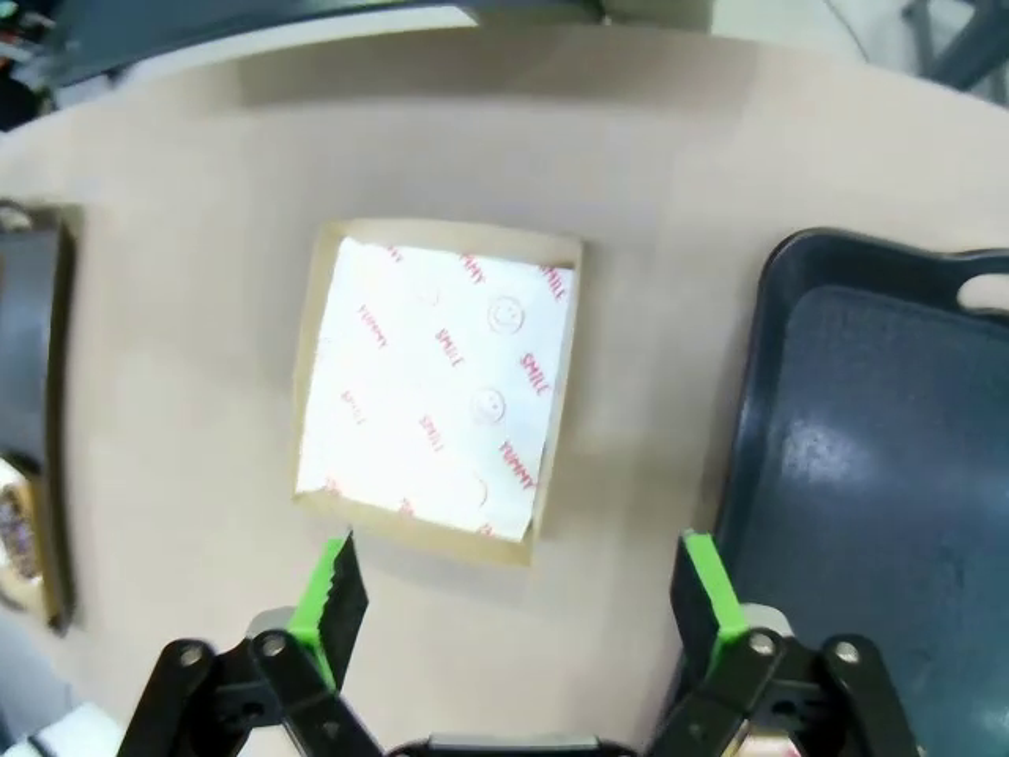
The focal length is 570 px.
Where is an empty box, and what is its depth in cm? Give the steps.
Pixel: (434, 380)
Edges: (407, 542), (453, 223)
Size in the image = sqrt((453 - 407)^2 + (542 - 223)^2) = 322 px
Physical size ≈ 15.6 cm
Distance = focal length * physical size / size in the image = 570 * 15.6 / 322 = 27.6 cm
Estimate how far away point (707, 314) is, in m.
0.244
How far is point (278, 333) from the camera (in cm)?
31.0
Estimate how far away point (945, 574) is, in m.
0.211
